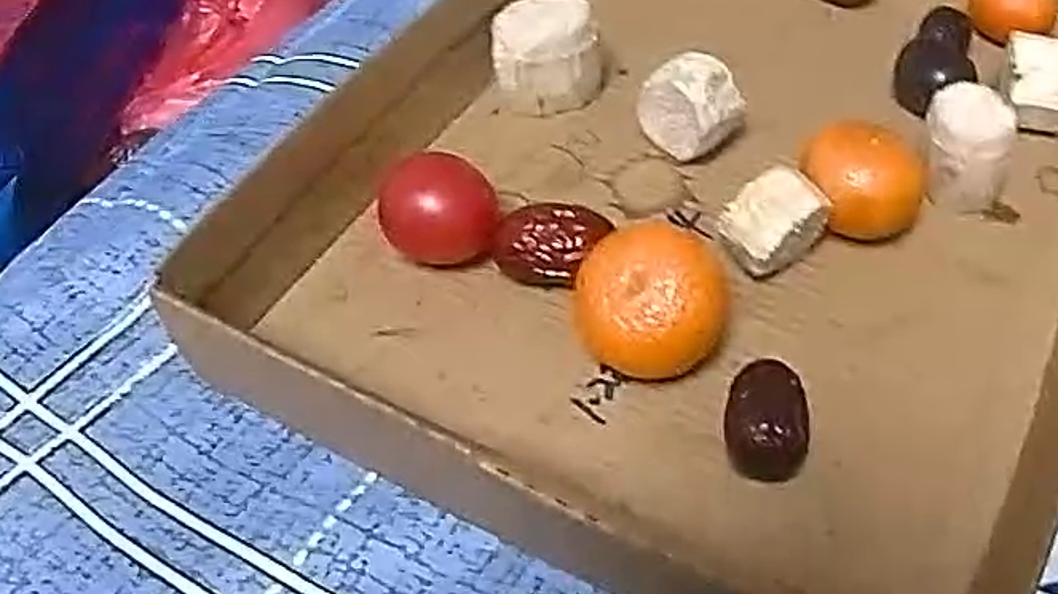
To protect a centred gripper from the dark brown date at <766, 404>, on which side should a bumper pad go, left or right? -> right
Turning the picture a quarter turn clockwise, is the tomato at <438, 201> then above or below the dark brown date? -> above
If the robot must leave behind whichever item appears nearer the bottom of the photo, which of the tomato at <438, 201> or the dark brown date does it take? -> the tomato
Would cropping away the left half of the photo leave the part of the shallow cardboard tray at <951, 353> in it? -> yes
